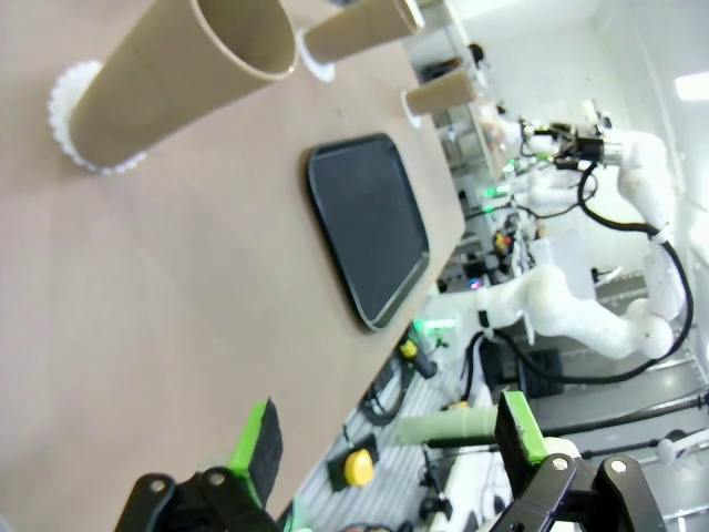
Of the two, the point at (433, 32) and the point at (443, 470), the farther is the point at (433, 32).
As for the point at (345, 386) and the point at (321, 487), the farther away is the point at (321, 487).
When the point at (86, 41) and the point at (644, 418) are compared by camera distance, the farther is the point at (644, 418).
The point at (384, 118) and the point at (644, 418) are 147.2 inches apart.
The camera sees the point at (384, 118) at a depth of 30.2 inches.
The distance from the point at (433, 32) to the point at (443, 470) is 153.1 inches.
